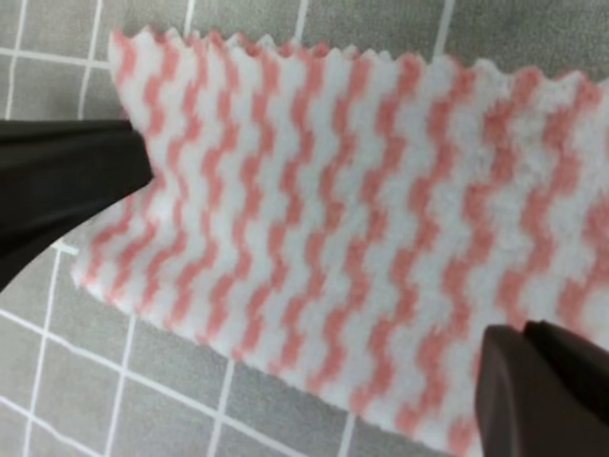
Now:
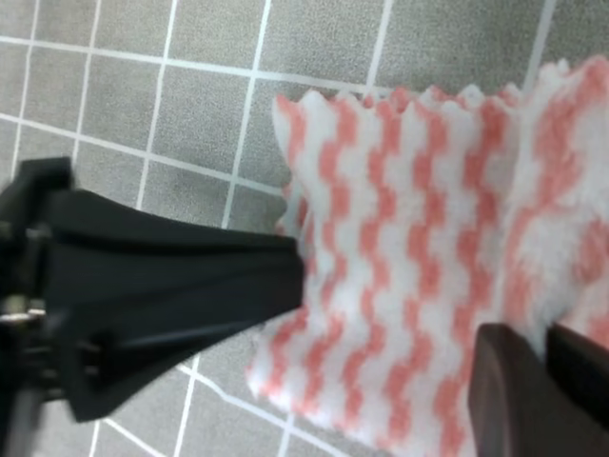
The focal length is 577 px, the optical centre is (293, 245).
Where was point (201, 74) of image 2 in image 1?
[46, 62]
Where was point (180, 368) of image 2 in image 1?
[34, 329]
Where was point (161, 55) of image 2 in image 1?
[13, 46]
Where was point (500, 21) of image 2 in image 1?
[270, 17]
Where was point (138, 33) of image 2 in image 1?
out of view
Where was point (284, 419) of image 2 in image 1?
[120, 364]
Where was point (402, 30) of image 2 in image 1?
[200, 24]
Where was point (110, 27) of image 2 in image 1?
out of view
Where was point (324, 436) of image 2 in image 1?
[150, 375]
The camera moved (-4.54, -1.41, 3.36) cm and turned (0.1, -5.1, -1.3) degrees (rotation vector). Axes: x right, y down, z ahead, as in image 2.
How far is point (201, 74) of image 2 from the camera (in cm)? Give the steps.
Match in image 1: (46, 62)
Lens distortion: small
Without the rotation = (46, 62) rotated by (-0.1, 5.1, 1.3) degrees = (109, 64)
Disparity in x = 109 - 201 = -92 px
Pixels from centre = 109 - 293 = -184 px
Depth = (focal length · move right - pixels from centre · move ahead) / disparity = (577 · (-4.54) - (-184) · 3.36) / (-92) = (-2619.58 - (-618.24)) / (-92) = -2001.34 / (-92) = 21.8 cm
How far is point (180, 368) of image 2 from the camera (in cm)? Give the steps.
Match in image 1: (34, 329)
Lens distortion: small
Without the rotation = (34, 329) rotated by (-0.1, 5.1, 1.3) degrees = (92, 322)
Disparity in x = 92 - 180 = -88 px
Pixels from centre = 92 - 293 = -201 px
Depth = (focal length · move right - pixels from centre · move ahead) / disparity = (577 · (-4.54) - (-201) · 3.36) / (-88) = (-2619.58 - (-675.36)) / (-88) = -1944.22 / (-88) = 22.1 cm
